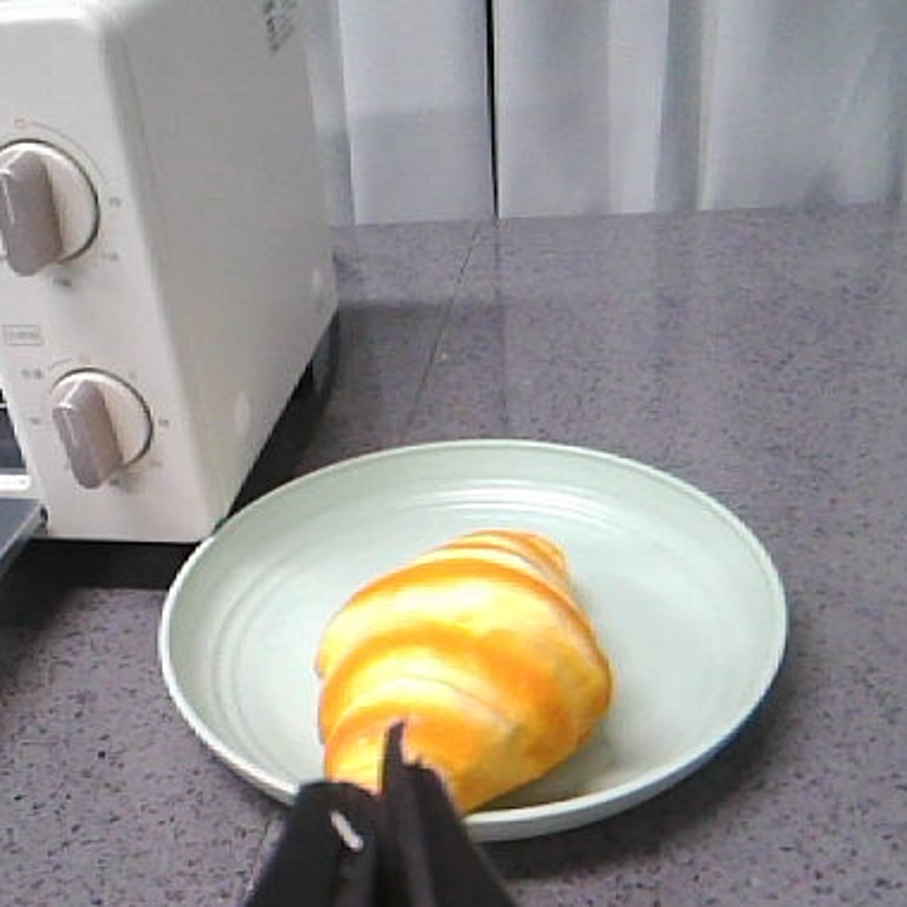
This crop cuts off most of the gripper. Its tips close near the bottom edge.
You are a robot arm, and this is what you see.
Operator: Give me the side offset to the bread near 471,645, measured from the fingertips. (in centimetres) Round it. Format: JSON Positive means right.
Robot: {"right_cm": 3}
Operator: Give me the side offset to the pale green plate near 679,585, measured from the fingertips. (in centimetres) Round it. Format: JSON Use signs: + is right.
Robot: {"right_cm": 11}
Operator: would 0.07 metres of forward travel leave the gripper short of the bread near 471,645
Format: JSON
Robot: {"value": true}
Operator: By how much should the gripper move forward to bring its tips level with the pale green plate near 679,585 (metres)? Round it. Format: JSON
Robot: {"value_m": 0.27}
